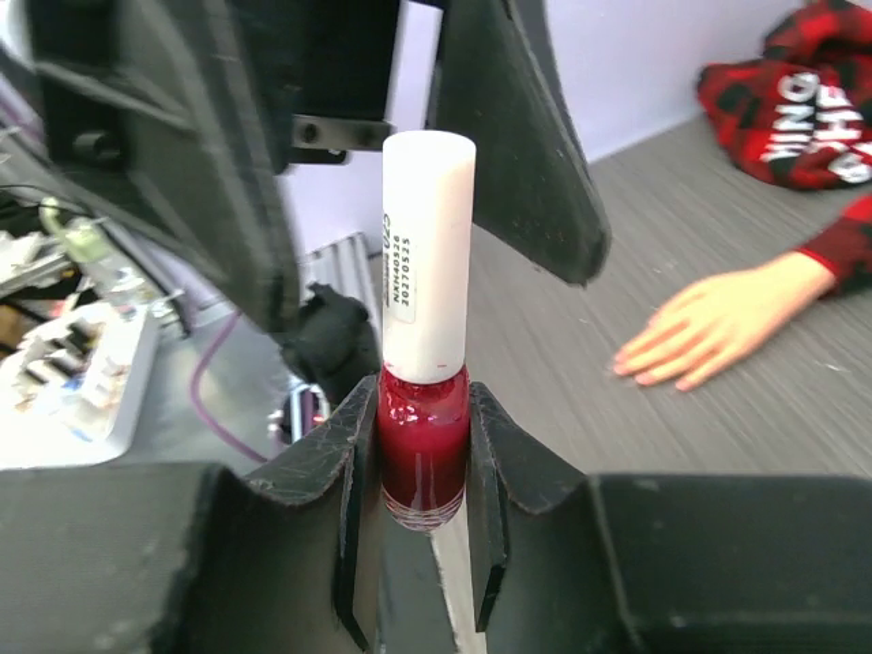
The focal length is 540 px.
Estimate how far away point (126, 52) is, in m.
0.106
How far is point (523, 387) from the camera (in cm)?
53.8
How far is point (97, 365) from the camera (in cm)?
70.7
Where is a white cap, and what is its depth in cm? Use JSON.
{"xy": [428, 164], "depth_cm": 8.1}
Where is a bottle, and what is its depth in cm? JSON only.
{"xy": [423, 416], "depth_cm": 10.4}
